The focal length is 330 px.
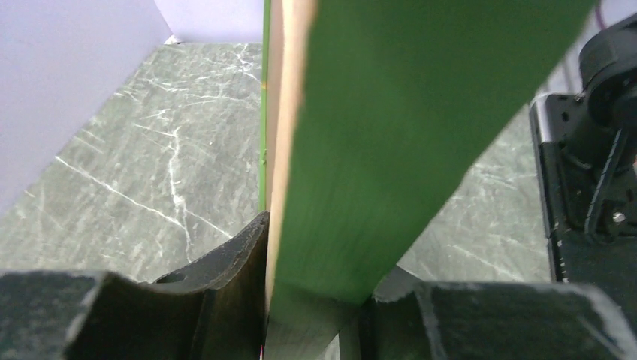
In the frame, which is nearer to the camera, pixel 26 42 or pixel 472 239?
pixel 472 239

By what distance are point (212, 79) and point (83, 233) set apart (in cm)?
32.7

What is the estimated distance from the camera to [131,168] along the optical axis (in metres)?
0.48

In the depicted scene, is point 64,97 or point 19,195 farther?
point 64,97

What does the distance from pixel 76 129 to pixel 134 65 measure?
7.16 inches

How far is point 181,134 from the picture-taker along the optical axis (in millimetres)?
512

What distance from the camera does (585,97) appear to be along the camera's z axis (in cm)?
29.2

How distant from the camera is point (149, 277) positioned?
1.217ft

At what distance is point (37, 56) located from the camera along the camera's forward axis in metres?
0.49

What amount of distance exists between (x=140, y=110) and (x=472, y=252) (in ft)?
1.85

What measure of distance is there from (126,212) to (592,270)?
0.53m

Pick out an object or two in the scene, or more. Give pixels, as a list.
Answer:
- green moulding (390, 135)

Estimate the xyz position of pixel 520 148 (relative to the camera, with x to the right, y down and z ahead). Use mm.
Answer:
(247, -41, 392)

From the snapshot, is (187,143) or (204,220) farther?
(187,143)

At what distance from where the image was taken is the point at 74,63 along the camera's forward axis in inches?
21.56

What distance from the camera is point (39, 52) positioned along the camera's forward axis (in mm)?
496

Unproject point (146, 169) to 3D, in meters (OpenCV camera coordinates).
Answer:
(-0.255, -0.019, 0.478)

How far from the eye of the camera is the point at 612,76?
265 mm
